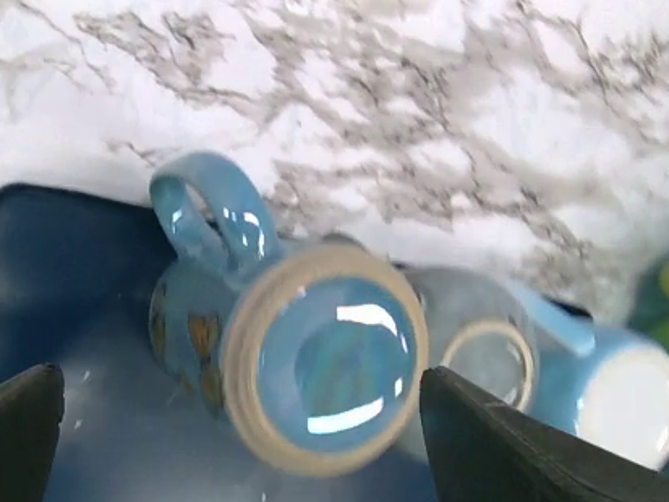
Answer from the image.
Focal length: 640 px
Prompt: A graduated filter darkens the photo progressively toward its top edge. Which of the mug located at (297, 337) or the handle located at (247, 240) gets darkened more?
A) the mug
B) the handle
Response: B

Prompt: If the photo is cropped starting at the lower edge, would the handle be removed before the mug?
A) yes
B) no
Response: B

